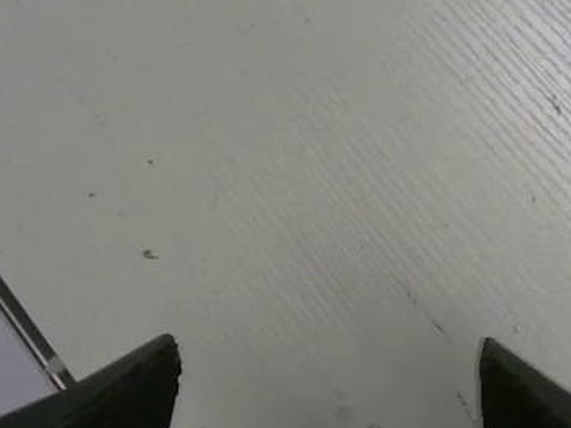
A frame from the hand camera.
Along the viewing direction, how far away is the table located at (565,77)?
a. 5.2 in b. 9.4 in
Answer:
b
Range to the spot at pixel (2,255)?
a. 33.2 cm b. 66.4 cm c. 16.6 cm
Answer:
a
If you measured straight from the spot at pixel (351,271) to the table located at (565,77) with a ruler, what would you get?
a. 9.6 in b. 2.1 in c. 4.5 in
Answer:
c
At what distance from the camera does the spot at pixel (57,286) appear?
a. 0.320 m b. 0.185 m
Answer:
a
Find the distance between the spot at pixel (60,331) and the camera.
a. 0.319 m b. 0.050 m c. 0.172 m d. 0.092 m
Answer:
a
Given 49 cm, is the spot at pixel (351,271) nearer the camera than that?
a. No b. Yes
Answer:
b
